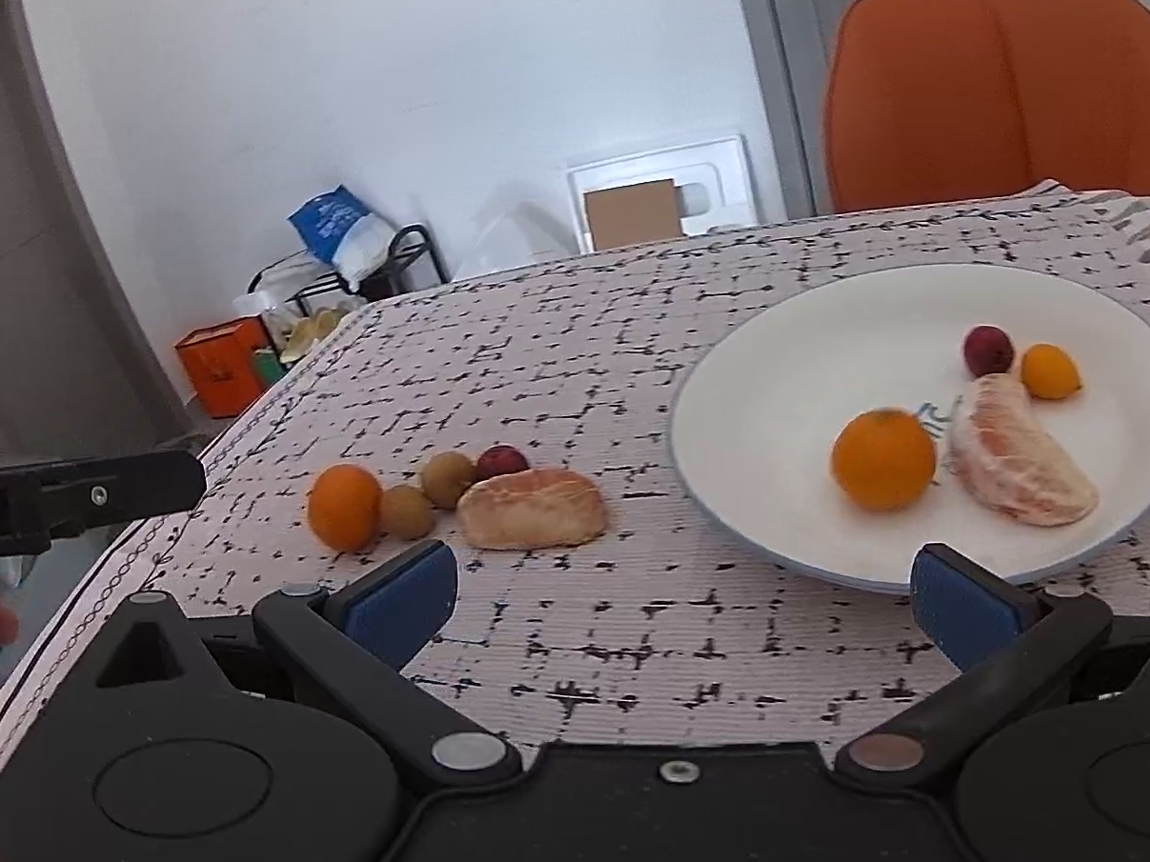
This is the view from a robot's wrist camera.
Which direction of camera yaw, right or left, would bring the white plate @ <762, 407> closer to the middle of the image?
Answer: Right
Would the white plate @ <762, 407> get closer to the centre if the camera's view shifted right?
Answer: Yes
